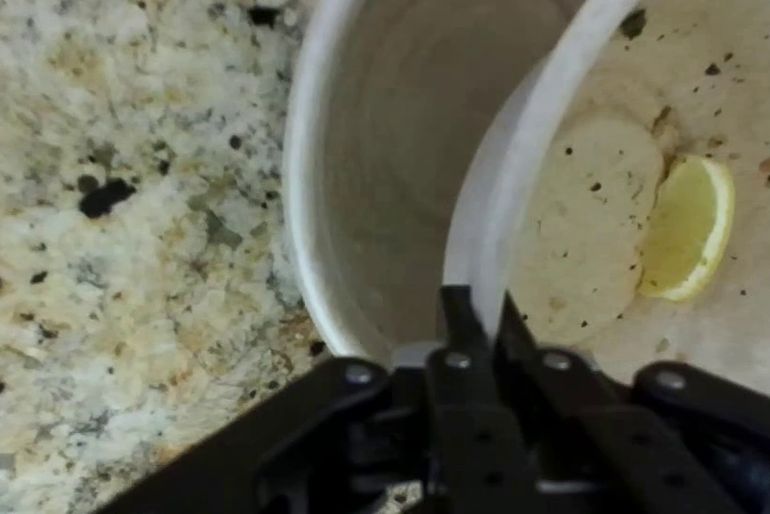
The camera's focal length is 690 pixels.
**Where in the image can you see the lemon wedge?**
[687, 227]

